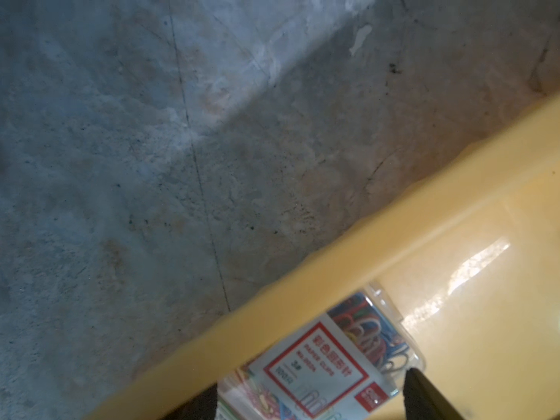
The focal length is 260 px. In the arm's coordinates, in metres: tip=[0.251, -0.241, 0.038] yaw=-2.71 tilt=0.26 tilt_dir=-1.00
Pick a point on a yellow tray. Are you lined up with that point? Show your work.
Yellow tray: pixel (475, 251)
Where the gripper would land: (312, 326)
Gap right in the picture: about 0.071 m
Gap up in the picture: about 0.039 m
Picture right, in the arm's axes = (cos(yaw), sin(yaw)) = (cos(-2.71), sin(-2.71)) = (-0.908, -0.418)
Picture up, in the arm's axes = (-sin(yaw), cos(yaw)) = (0.418, -0.908)
Move = gap right * picture right + gap up * picture up = 0.071 * (-0.908, -0.418) + 0.039 * (0.418, -0.908) = (-0.048, -0.065) m
New position = tip + move = (0.251, -0.241) + (-0.048, -0.065) = (0.203, -0.306) m
Length of the move = sqrt((-0.048)^2 + (-0.065)^2) = 0.081 m
Lined up (within 0.02 m)? 0.081 >= 0.02, so no
